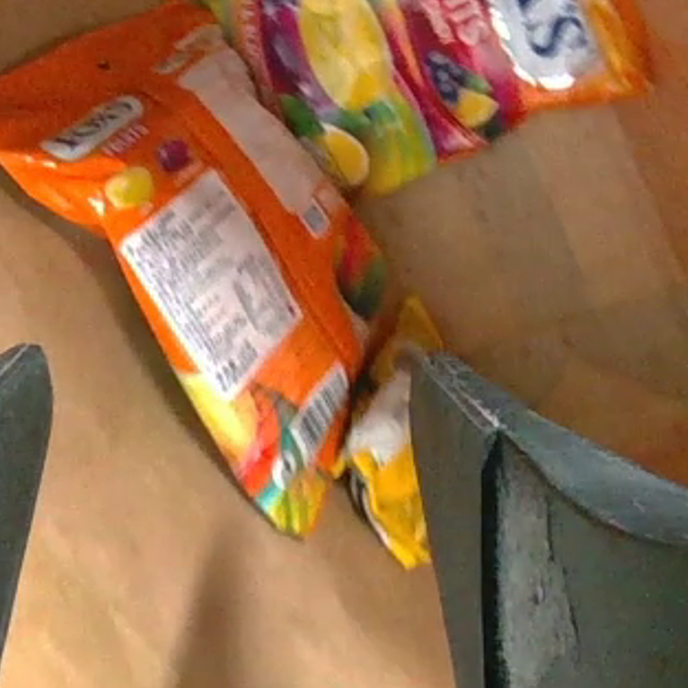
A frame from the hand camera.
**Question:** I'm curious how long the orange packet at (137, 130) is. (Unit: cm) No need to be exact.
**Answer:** 16 cm

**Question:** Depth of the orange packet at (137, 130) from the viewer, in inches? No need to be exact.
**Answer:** 11 in

